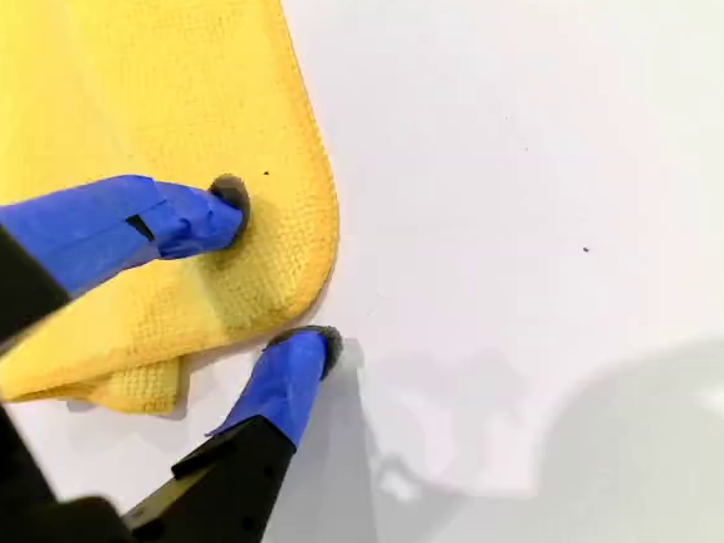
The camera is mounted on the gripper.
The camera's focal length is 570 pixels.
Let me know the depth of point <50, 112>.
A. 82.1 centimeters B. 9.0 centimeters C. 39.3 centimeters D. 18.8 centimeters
D.
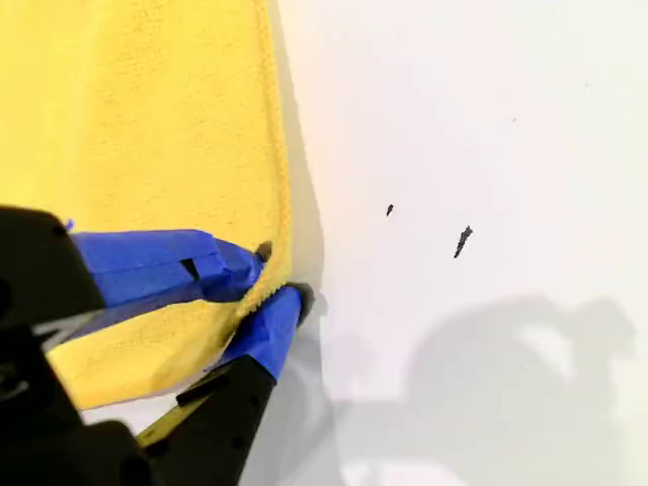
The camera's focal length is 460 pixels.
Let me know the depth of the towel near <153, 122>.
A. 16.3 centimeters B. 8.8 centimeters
A.
